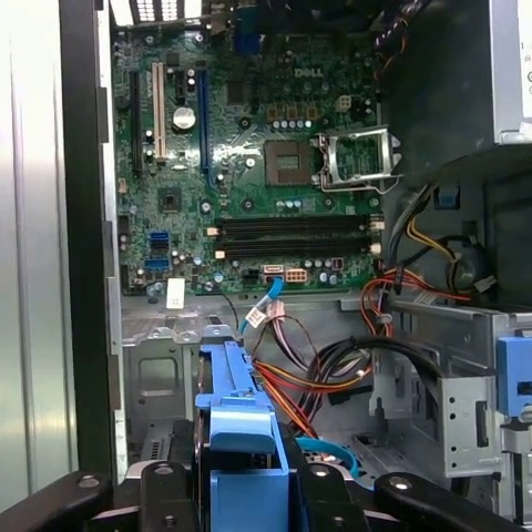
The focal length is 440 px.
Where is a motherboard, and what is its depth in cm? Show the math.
Location: (227, 211)
Endpoints: (245, 42), (250, 292)
Span in pixels = sqrt((250 - 245)^2 + (292 - 42)^2) = 250 px
Physical span ≈ 22.8 cm
Depth = focal length * physical span / span in pixels = 440 * 22.8 / 250 = 40.1 cm
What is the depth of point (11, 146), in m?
0.409
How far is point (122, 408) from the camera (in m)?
0.253
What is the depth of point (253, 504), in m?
0.114
